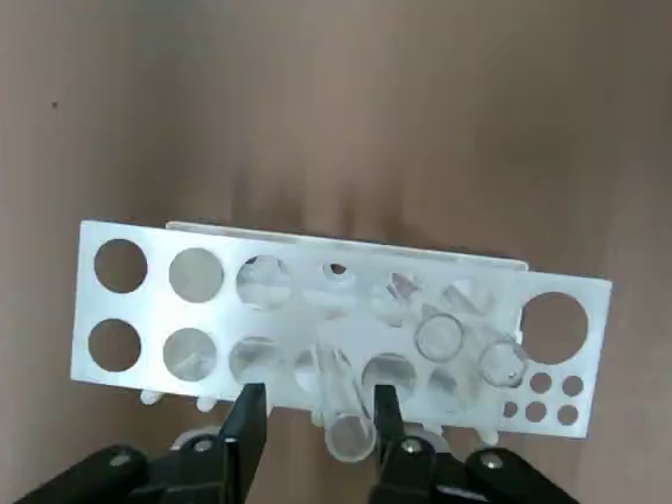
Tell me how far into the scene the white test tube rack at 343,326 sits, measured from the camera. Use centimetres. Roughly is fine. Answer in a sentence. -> In this image, the depth of the white test tube rack at 343,326 is roughly 19 cm.
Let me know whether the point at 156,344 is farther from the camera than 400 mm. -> no
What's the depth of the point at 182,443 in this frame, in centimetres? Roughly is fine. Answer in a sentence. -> From where the picture was taken, the point at 182,443 is about 11 cm away.
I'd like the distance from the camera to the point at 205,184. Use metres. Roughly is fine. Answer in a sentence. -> Relative to the camera, the point at 205,184 sits at a depth of 0.28 m.
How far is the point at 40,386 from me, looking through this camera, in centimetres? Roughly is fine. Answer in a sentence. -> From the lens, the point at 40,386 is about 29 cm away.
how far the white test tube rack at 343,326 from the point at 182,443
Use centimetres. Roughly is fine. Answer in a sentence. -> The segment joining the white test tube rack at 343,326 and the point at 182,443 has a length of 9 cm.
